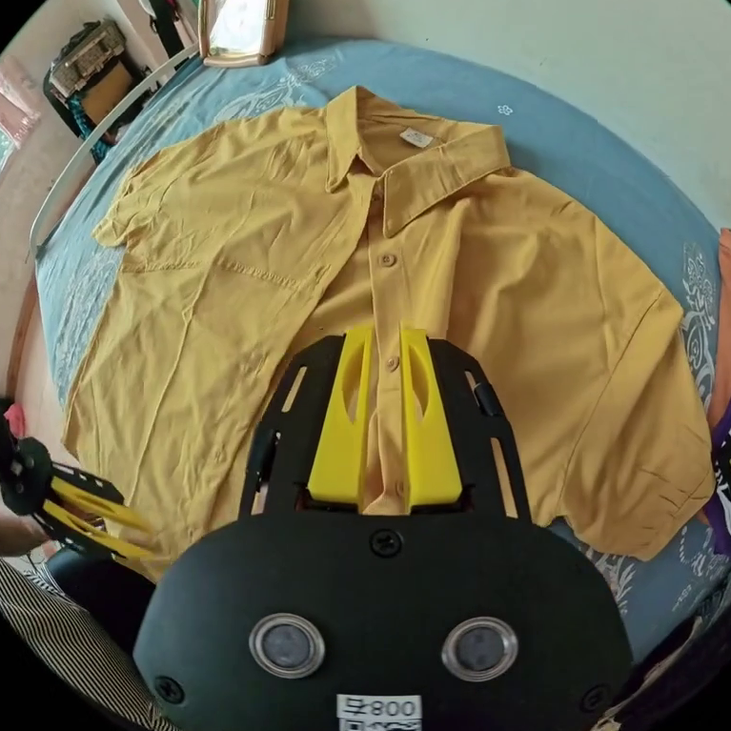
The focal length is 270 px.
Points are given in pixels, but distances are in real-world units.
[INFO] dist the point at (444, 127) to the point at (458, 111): 56 mm.
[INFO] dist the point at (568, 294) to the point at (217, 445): 408 mm.
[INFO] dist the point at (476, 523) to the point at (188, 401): 326 mm.
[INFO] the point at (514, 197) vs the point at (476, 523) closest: The point at (476, 523).
